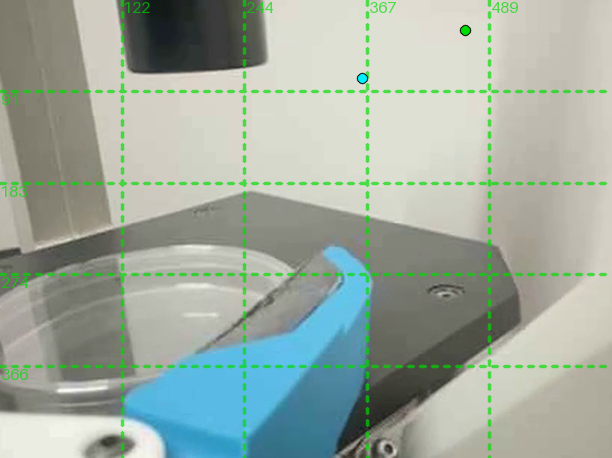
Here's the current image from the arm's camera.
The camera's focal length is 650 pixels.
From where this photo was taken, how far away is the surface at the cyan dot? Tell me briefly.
Close to 0.421 metres.
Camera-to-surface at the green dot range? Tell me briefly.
Somewhere near 0.364 metres.
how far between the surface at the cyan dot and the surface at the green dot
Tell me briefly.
It comes to 0.080 metres.
